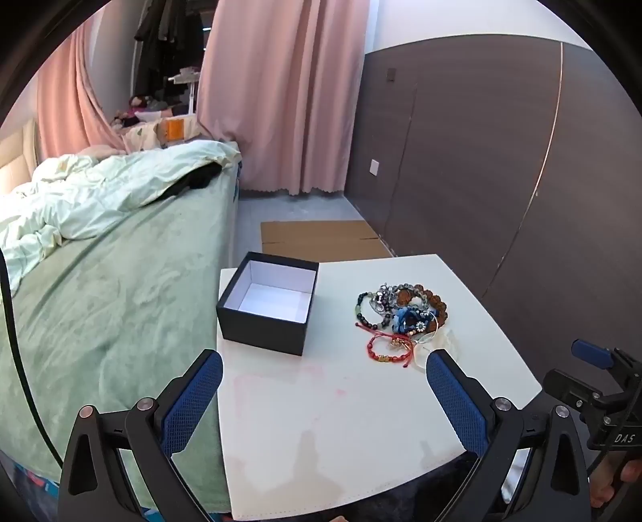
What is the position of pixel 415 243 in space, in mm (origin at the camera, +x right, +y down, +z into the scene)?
(428, -165, 1086)

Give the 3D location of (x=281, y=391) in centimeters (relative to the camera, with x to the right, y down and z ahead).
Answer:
(-4.5, 12.0, 24.3)

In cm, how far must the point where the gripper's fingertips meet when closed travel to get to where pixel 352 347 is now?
18.1

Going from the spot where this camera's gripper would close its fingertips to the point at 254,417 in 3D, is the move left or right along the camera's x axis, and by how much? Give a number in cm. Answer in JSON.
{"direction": "left", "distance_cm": 6.9}

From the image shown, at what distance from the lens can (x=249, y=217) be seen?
1443 millimetres

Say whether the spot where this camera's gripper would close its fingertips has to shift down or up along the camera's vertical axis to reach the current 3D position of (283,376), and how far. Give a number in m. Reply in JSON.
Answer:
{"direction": "down", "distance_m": 0.073}

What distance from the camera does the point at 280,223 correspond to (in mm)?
1409

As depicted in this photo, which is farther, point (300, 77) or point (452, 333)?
point (300, 77)

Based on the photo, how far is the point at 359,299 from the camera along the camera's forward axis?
14.34 inches

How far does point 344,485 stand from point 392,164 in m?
1.33

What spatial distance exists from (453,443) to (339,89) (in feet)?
5.74

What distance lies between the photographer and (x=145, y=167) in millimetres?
708

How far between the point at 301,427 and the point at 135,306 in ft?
0.97

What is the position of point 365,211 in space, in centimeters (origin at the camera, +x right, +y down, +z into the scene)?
(27.4, -43.1, 153.1)

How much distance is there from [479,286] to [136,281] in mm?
949

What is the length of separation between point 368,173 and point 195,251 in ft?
4.23

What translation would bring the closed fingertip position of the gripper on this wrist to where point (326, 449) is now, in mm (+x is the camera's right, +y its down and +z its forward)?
(4, 129, 67)

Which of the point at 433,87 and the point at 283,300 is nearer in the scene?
the point at 283,300

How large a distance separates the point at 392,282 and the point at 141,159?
3.758ft

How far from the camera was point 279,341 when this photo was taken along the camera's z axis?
268 mm

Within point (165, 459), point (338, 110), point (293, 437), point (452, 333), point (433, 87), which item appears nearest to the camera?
point (165, 459)

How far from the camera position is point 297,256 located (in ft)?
3.86

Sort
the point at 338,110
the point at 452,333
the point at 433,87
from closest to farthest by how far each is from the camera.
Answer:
the point at 452,333, the point at 433,87, the point at 338,110

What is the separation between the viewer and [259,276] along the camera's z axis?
0.36 metres

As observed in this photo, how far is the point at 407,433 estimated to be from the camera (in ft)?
0.70

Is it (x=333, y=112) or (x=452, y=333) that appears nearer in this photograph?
(x=452, y=333)

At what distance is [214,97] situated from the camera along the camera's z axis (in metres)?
1.04
